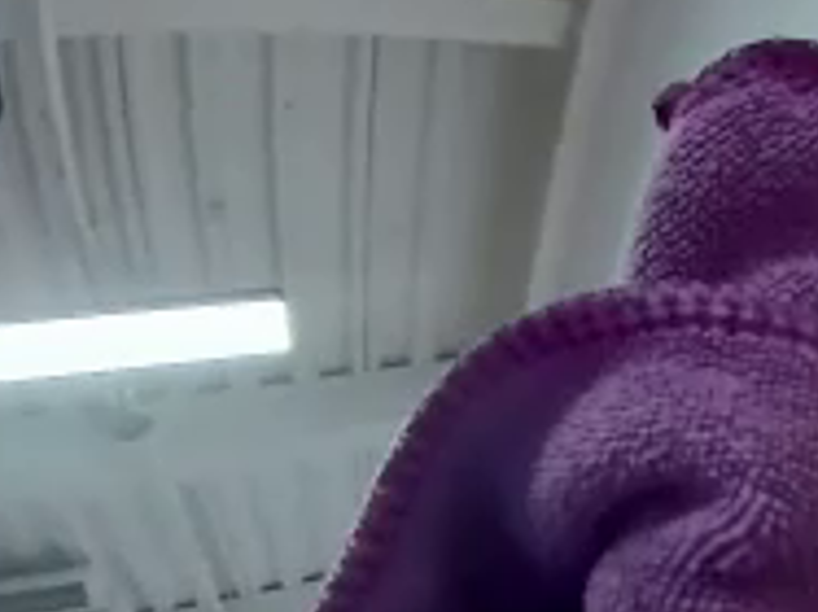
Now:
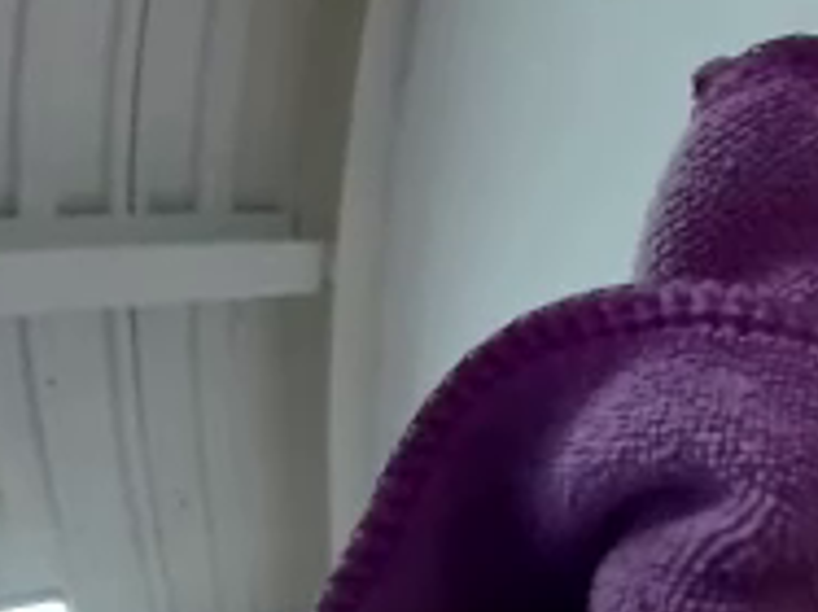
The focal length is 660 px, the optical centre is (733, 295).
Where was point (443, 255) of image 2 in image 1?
[696, 29]
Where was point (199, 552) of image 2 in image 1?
[400, 280]
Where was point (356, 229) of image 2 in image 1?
out of view
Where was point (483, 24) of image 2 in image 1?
out of view
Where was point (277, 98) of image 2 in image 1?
out of view
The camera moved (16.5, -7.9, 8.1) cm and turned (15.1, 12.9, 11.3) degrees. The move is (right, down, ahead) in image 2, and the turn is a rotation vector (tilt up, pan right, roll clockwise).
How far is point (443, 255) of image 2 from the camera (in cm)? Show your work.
Match in image 1: (696, 29)
Lens distortion: too large to triangulate
Estimated depth ≈ 142.5 cm
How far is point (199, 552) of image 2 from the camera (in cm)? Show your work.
Match in image 1: (400, 280)
Lens distortion: too large to triangulate
Estimated depth ≈ 177.5 cm
